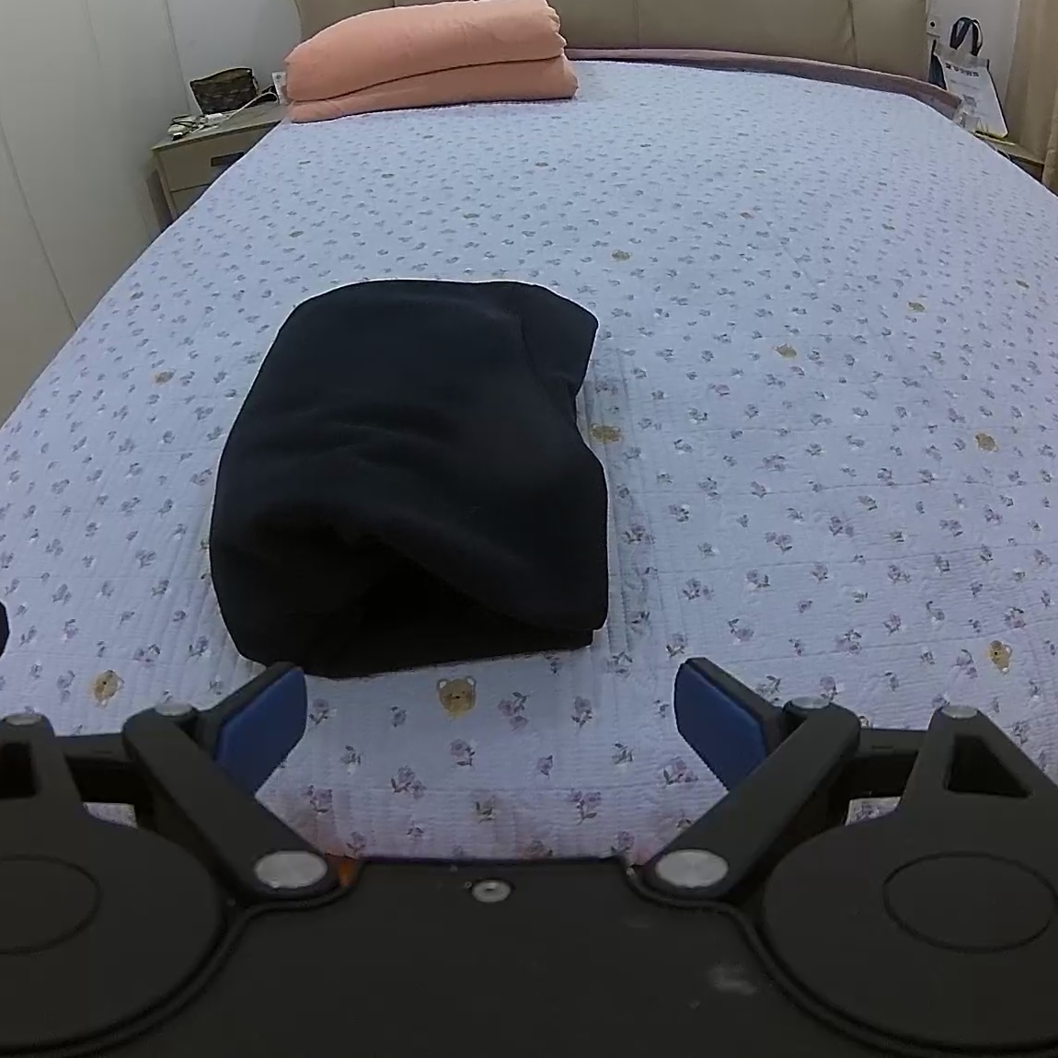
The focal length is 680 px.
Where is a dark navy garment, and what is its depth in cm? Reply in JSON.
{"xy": [417, 473], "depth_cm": 36.5}
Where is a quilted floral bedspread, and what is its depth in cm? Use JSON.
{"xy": [808, 276], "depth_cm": 67.1}
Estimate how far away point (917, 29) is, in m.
1.417
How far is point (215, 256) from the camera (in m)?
0.777
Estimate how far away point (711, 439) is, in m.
0.493
